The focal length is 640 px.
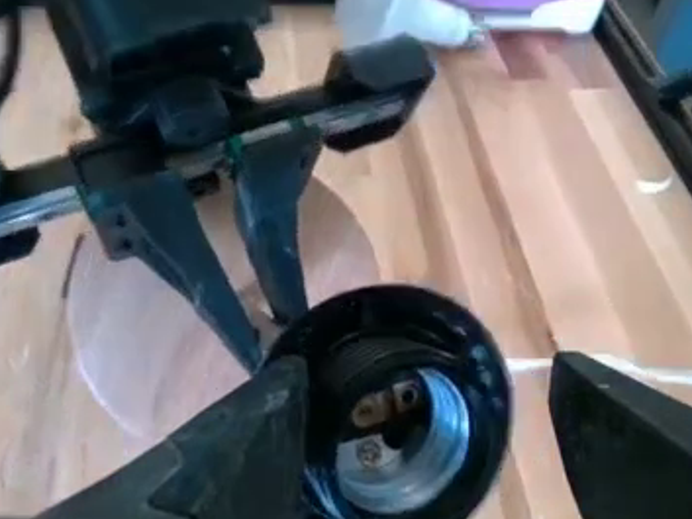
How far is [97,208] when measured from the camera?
0.192 metres

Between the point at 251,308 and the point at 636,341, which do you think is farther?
the point at 636,341

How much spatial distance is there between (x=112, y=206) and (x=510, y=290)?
269 millimetres

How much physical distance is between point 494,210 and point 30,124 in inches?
13.68

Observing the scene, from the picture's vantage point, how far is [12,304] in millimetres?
373

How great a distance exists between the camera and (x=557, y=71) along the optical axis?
555 mm

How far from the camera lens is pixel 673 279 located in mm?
405

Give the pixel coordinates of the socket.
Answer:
(389, 418)

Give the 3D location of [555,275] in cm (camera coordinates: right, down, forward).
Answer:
(13.7, 1.0, 40.3)

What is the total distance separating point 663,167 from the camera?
1.567 feet

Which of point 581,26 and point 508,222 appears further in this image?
point 581,26

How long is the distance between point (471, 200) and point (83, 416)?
28.2 centimetres

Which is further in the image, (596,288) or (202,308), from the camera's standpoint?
(596,288)

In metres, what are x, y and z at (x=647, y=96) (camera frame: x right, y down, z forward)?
(0.253, -0.136, 0.520)

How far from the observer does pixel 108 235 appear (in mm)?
202

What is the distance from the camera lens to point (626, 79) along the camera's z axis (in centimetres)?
54.4

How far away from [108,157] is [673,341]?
334mm

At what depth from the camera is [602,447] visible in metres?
0.083
